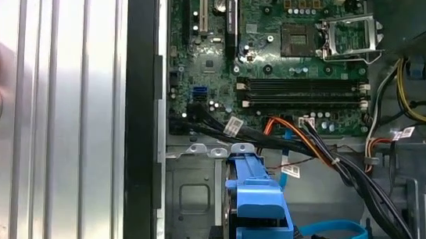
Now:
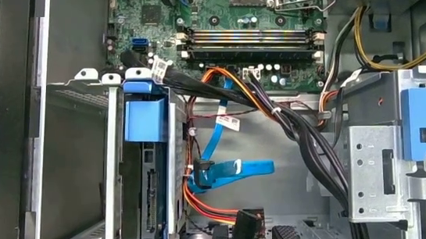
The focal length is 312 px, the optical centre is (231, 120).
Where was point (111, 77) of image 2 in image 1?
[218, 151]
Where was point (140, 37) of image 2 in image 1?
[200, 85]
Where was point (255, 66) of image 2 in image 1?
[308, 115]
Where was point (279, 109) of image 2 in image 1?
[338, 160]
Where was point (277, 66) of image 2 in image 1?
[327, 114]
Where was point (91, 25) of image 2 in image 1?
hidden
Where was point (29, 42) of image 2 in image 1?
[152, 124]
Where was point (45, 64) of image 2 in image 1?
[164, 142]
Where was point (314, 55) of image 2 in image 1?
[362, 105]
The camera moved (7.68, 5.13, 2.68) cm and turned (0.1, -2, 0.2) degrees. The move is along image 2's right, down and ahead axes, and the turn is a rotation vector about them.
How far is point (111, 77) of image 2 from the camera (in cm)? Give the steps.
In image 1: (218, 151)
Lens distortion: small
With the camera's turn undone = (218, 151) rotated by (-0.1, 2, -0.2) degrees = (229, 152)
Shift in x = 229 - 111 = 118 px
Pixels from centre = 229 - 231 = -2 px
Depth = (focal length × move right - pixels from centre × move ahead) / shift = (312 × 7.68 - (-2) × 2.68) / 118 = (2396.16 - (-5.36)) / 118 = 2401.52 / 118 = 20.4 cm
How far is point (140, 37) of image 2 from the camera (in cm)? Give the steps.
In image 1: (200, 85)
Lens distortion: small
With the camera's turn undone = (200, 85) rotated by (-0.1, 2, -0.2) degrees = (211, 86)
Shift in x = 211 - 140 = 71 px
Pixels from centre = 211 - 231 = -20 px
Depth = (focal length × move right - pixels from centre × move ahead) / shift = (312 × 7.68 - (-20) × 2.68) / 71 = (2396.16 - (-53.6)) / 71 = 2449.76 / 71 = 34.5 cm
